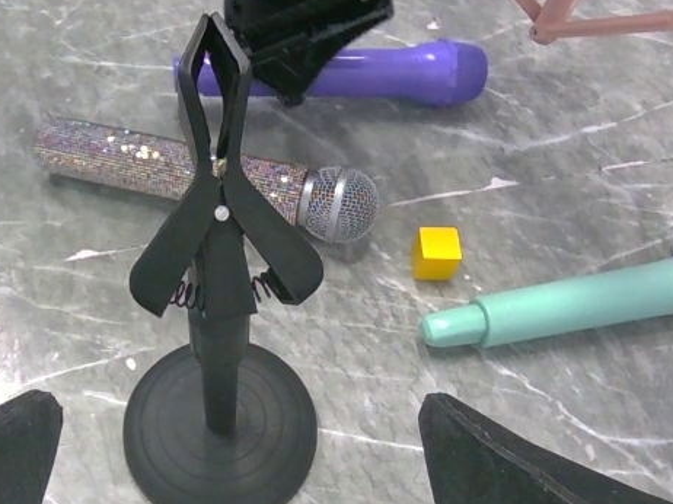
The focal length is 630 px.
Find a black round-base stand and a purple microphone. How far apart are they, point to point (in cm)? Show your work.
Black round-base stand: at (219, 481), depth ≈ 34.3 cm
Purple microphone: at (434, 73), depth ≈ 46.4 cm
Offset across the image ≈ 31.1 cm
Depth offset = 46.4 - 34.3 = 12.1 cm
Straight-line distance = √(offset across the image² + depth offset²) = √(31.1² + 12.1²) = 33.4 cm
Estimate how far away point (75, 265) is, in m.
0.42
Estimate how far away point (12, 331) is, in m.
0.39
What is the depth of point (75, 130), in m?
0.42
